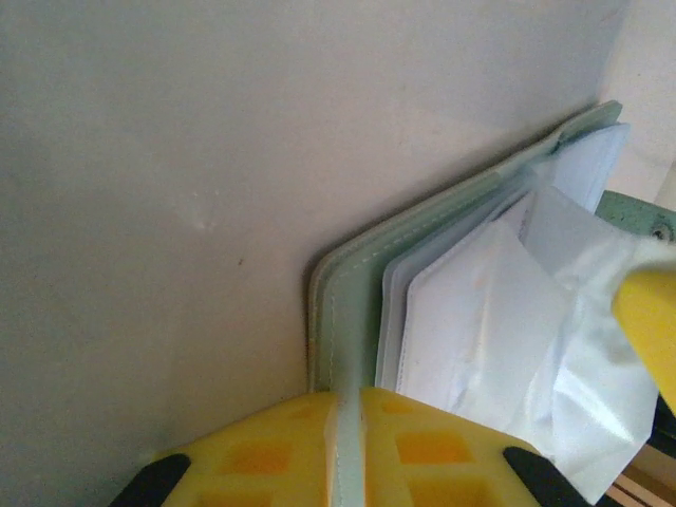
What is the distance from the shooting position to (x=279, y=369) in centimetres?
7.2

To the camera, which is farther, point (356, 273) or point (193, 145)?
point (356, 273)

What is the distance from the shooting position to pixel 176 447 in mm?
64

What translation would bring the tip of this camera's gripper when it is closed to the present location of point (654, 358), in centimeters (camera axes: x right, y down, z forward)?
(7.2, -1.0, 0.3)

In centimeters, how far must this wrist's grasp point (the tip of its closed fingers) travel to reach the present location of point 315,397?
1.3

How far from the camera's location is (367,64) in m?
0.058

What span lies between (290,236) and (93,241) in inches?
1.05

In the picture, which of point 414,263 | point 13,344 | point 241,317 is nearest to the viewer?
point 13,344

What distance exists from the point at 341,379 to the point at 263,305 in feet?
0.104

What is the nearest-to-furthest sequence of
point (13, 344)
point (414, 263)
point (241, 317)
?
point (13, 344)
point (241, 317)
point (414, 263)

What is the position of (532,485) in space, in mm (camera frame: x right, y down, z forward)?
(26, 31, 54)

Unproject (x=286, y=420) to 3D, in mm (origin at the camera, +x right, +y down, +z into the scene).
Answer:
(-9, 30, 74)

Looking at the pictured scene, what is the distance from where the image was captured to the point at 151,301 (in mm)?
49

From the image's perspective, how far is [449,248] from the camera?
87 millimetres

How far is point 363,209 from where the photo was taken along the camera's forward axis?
7.1cm

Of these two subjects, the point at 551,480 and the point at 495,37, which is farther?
the point at 495,37

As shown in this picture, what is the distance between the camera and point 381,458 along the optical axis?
61 mm

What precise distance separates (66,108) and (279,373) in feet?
0.171

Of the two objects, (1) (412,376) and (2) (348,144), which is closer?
(2) (348,144)

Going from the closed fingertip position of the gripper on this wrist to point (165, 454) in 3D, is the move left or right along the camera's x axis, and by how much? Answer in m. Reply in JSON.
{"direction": "left", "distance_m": 0.028}

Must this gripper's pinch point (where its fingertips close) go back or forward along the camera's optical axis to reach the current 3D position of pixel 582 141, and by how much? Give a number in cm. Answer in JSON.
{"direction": "forward", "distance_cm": 3.5}

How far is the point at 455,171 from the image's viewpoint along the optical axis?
92mm

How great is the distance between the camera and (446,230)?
8.7 centimetres

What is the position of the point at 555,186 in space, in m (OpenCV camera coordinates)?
(0.065, -0.020, 0.124)

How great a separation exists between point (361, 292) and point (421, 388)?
4.1 centimetres

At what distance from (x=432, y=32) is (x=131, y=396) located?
0.226ft
